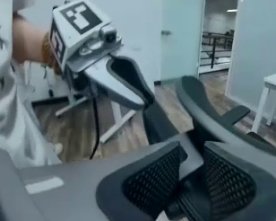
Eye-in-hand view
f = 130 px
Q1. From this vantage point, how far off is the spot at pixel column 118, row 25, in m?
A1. Somewhere near 2.173 m.

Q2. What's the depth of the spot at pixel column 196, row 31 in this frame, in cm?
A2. Around 243.0 cm.

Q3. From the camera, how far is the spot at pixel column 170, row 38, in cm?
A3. Approximately 243.8 cm.

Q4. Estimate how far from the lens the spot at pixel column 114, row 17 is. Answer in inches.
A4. Depth: 82.3 in.

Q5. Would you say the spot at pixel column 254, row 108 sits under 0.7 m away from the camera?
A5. Nope

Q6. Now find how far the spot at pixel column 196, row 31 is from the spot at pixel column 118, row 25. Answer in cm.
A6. That's roughly 165.2 cm.

